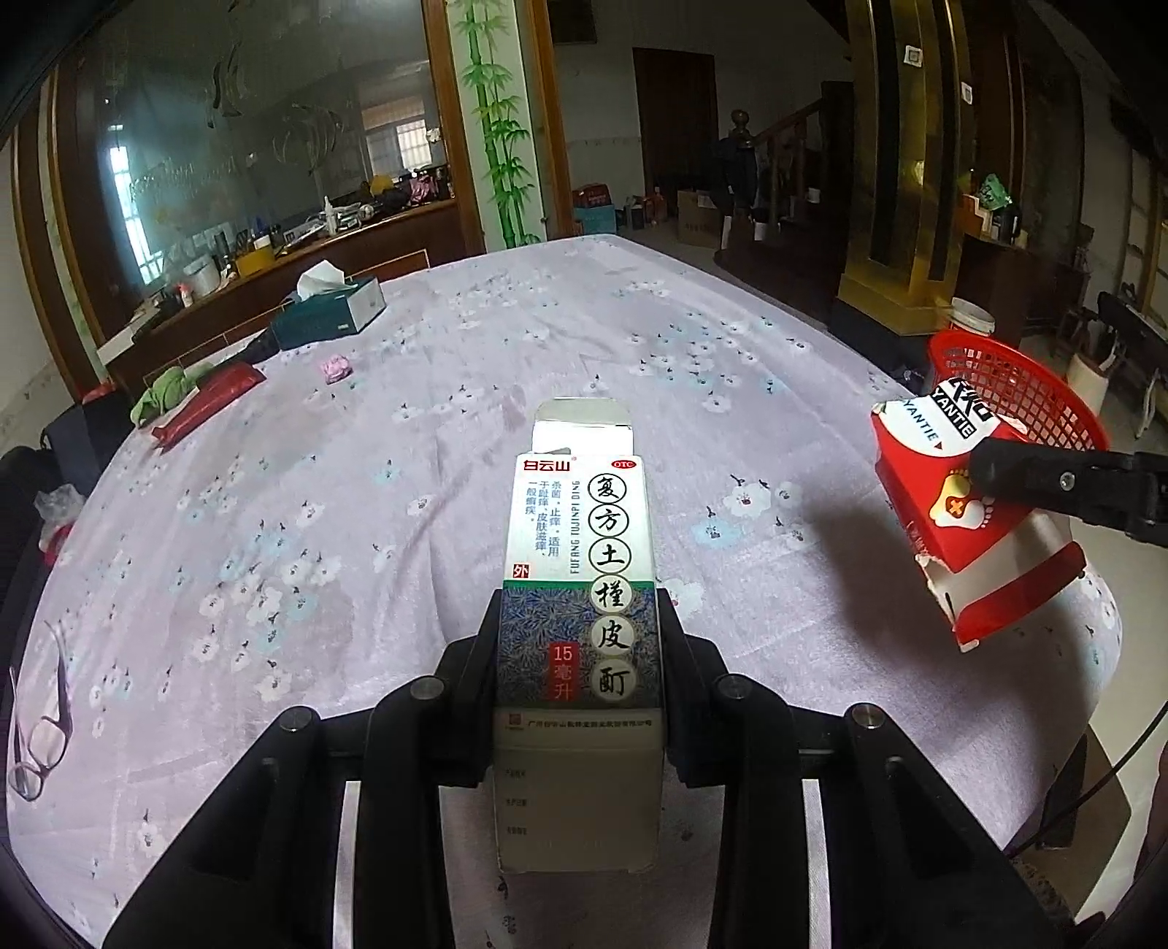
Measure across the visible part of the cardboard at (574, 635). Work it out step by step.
True span ≈ 3.3 cm
Edges: (499, 635), (658, 635)
Span in the image = 658 - 499 = 159 px
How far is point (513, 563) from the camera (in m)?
0.101
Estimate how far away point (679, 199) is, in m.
3.120
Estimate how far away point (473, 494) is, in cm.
24.9
